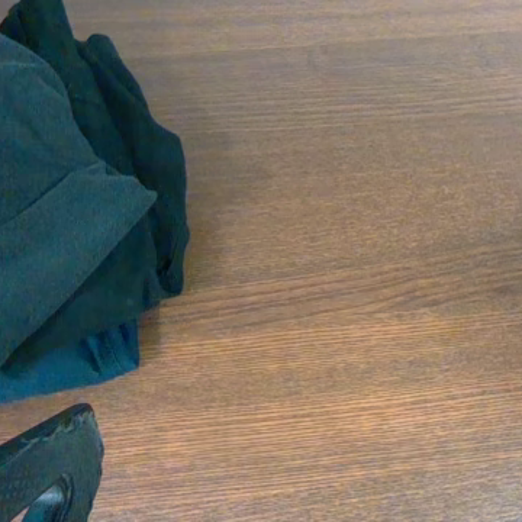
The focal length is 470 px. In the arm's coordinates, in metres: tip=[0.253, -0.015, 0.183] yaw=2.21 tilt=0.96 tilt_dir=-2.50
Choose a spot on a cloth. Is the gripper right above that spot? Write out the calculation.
Cloth: pixel (3, 212)
Going straight down, the gripper lands at: (327, 487)
Gap right in the picture ≈ -0.175 m
Gap up in the picture ≈ 0.125 m
Picture right, in the arm's axes = (cos(yaw), sin(yaw)) = (cos(2.21), sin(2.21)) = (-0.597, 0.803)
Picture up, in the arm's axes = (-sin(yaw), cos(yaw)) = (-0.803, -0.597)
Move = gap right × picture right + gap up × picture up = -0.175 × (-0.597, 0.803) + 0.125 × (-0.803, -0.597) = (0.004, -0.215) m
Goal = tip + move = (0.253, -0.015) + (0.004, -0.215) = (0.257, -0.230) m
Length of the move = √(0.004² + (-0.215)²) = 0.215 m
Lined up (within 0.02 m)? 0.215 ≥ 0.02, so no
